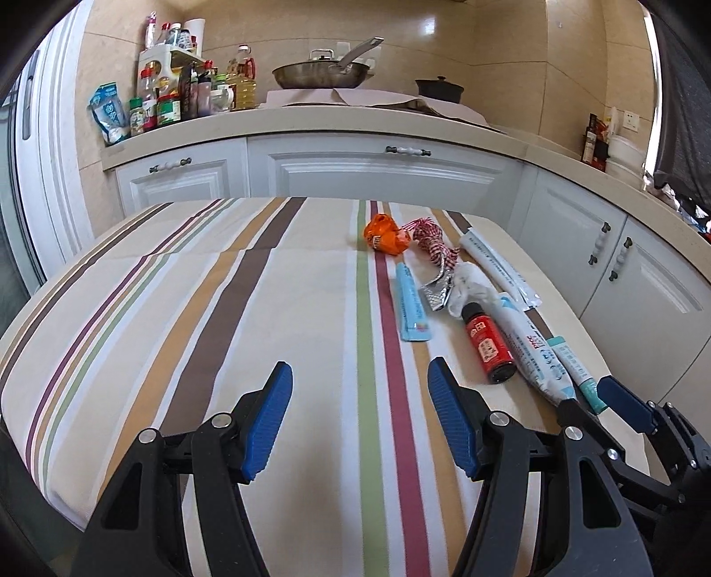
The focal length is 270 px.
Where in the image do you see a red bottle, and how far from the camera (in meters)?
(486,344), 0.180 meters

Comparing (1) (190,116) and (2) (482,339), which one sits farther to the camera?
(1) (190,116)

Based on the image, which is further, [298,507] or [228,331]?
[228,331]

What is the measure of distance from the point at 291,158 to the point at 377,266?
1.482ft

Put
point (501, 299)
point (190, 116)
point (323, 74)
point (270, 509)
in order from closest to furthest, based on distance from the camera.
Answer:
1. point (270, 509)
2. point (501, 299)
3. point (190, 116)
4. point (323, 74)

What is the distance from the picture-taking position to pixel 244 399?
8.7cm

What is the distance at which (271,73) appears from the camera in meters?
0.68

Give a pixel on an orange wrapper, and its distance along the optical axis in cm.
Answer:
(384, 235), 29.5 cm

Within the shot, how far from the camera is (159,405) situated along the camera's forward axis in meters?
0.14

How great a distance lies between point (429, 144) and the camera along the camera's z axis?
0.61 meters

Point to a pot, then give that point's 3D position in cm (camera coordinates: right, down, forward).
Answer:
[438,87], at (27.6, -74.2, 71.5)

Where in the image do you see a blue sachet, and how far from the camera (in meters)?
(410, 304), 0.225 meters

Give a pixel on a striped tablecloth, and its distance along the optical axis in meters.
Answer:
[221, 320], 0.207 meters

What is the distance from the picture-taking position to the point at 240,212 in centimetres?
40.7

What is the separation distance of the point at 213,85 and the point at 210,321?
77.6 cm

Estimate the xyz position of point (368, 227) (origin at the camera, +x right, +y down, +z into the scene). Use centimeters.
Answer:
(1.0, -8.3, 30.8)

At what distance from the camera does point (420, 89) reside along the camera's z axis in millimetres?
756

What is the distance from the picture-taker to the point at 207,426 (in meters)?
0.07

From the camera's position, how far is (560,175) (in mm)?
552

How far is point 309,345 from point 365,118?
1.853 ft

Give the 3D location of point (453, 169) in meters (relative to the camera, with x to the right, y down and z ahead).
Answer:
(0.262, -0.359, 0.667)

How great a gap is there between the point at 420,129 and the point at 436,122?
1.94 inches

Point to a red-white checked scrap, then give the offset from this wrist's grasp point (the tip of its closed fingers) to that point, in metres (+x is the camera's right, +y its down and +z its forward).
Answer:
(433,242), offset (0.085, -0.100, 0.170)
